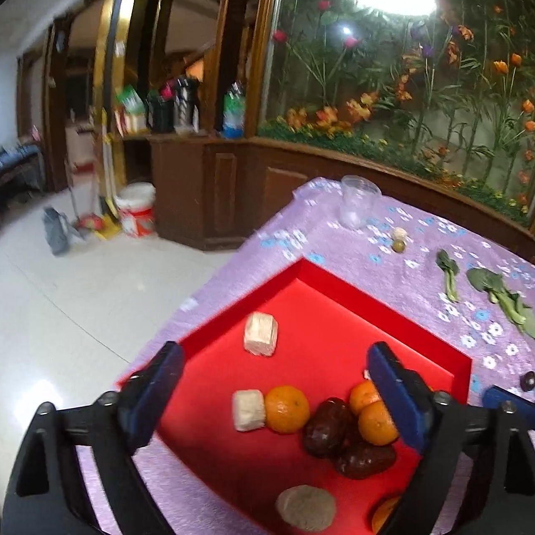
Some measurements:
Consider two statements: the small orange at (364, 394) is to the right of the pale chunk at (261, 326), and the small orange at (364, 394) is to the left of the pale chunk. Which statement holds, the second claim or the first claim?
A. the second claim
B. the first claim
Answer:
B
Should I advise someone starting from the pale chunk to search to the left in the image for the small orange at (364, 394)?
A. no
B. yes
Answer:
A
